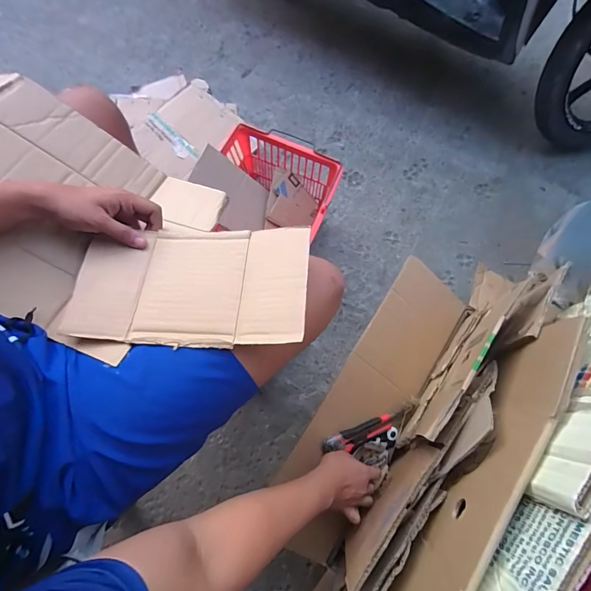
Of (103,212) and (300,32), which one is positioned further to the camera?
(300,32)

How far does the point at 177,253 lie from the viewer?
1.469ft

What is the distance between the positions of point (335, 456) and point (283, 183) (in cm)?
65.1

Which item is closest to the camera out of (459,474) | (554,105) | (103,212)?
(103,212)

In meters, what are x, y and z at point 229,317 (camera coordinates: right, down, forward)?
(-0.077, 0.026, 0.403)

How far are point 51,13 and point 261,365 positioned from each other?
1.493m

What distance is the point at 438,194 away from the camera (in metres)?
1.046

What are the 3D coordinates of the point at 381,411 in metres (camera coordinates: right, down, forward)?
(0.164, 0.223, 0.660)

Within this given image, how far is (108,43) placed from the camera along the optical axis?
3.730 ft

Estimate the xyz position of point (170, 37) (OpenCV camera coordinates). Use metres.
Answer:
(-0.419, -0.866, 1.148)

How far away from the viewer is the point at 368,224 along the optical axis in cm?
102.8

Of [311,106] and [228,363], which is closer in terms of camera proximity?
[228,363]

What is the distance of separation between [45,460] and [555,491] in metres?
0.491

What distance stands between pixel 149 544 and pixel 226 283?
0.268 meters

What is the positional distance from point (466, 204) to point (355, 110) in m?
0.463

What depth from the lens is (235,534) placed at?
360mm

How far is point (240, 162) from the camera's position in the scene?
3.026ft

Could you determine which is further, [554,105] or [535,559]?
[554,105]

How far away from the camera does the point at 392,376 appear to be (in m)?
0.677

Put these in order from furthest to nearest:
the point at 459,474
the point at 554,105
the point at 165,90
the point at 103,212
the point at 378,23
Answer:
1. the point at 378,23
2. the point at 165,90
3. the point at 554,105
4. the point at 459,474
5. the point at 103,212

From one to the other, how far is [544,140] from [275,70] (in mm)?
903

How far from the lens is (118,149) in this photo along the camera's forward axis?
1.691 ft

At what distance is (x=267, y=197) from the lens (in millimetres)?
890
